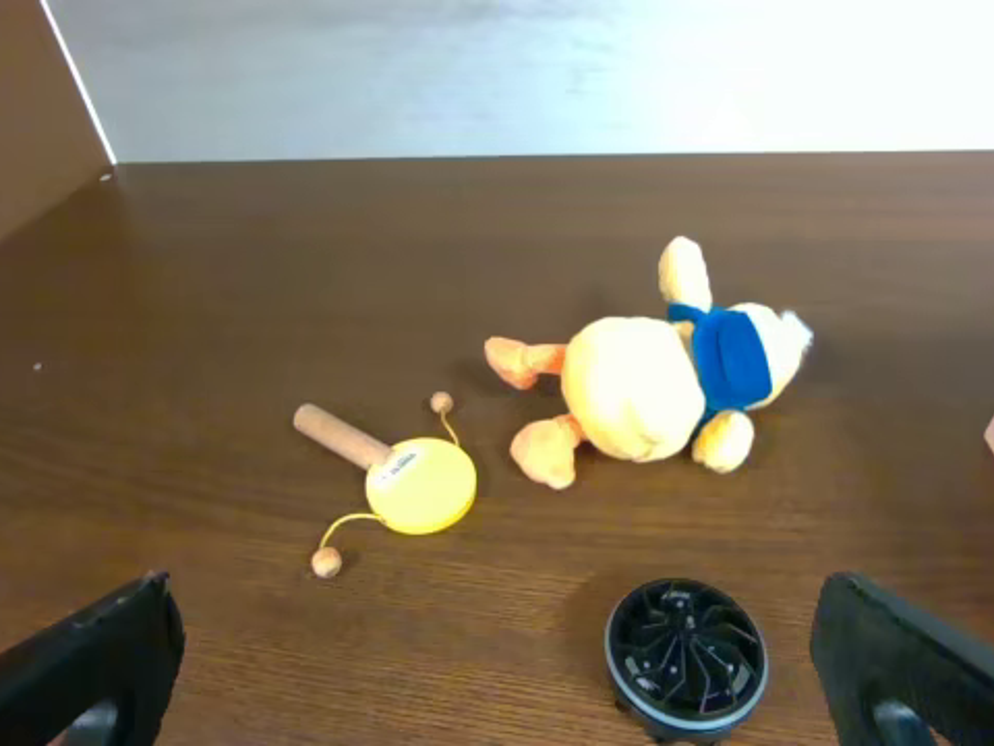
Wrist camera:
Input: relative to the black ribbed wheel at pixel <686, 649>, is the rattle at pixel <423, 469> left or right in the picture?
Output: Left.
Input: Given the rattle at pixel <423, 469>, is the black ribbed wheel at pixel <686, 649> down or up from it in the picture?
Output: Down.
